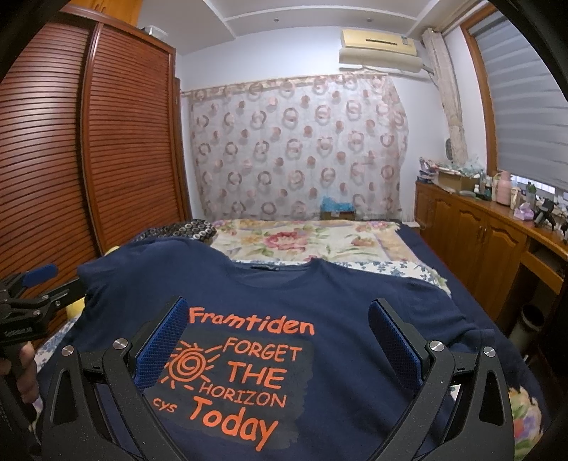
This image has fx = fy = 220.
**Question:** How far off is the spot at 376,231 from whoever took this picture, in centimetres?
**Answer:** approx. 131.7cm

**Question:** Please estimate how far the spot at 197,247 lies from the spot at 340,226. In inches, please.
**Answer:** approx. 47.0in

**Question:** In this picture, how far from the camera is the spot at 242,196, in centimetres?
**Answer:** approx. 228.2cm

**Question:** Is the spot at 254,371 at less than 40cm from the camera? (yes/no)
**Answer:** yes

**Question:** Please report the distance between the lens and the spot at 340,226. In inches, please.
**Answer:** approx. 57.7in

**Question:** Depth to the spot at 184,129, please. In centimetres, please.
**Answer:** approx. 208.6cm

